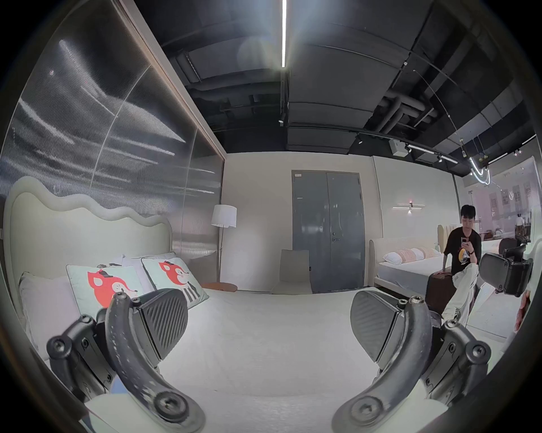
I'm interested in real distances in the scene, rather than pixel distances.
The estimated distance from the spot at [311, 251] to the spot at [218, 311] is 221 cm.
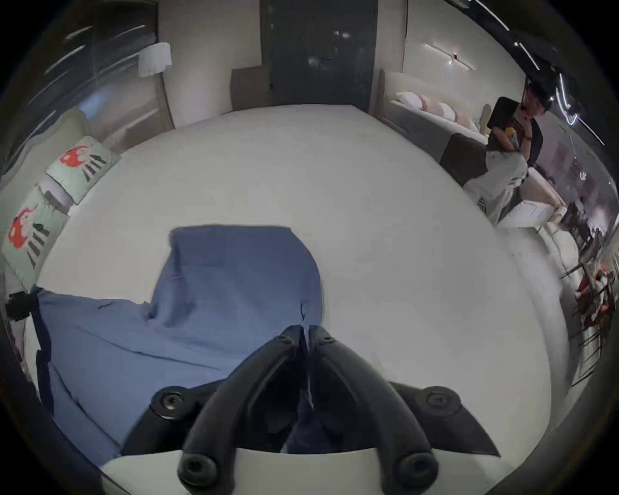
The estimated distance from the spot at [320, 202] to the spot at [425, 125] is 182 cm.
